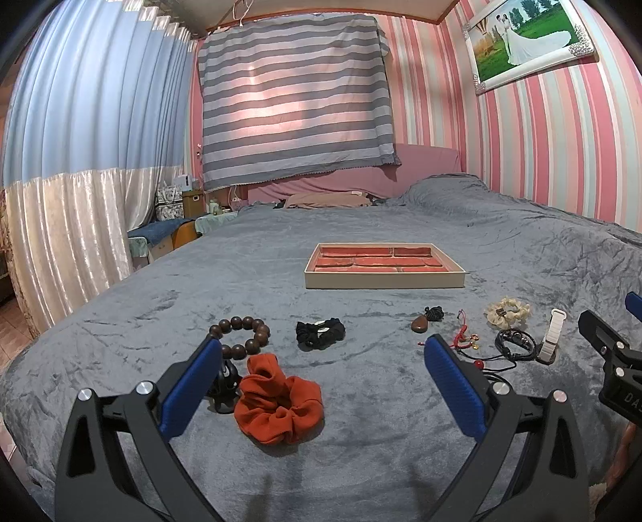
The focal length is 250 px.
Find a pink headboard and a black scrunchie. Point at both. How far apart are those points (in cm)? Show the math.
Pink headboard: at (422, 162), depth ≈ 197.8 cm
Black scrunchie: at (308, 336), depth ≈ 31.4 cm
Difference across the image ≈ 137.4 cm
Depth difference = 197.8 - 31.4 = 166.4 cm
Distance = √(difference across the image² + depth difference²) = √(137.4² + 166.4²) = 215.8 cm
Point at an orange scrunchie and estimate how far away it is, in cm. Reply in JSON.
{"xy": [277, 408], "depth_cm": 19.1}
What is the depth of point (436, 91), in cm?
182.6
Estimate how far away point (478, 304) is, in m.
0.387
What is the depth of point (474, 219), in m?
0.955
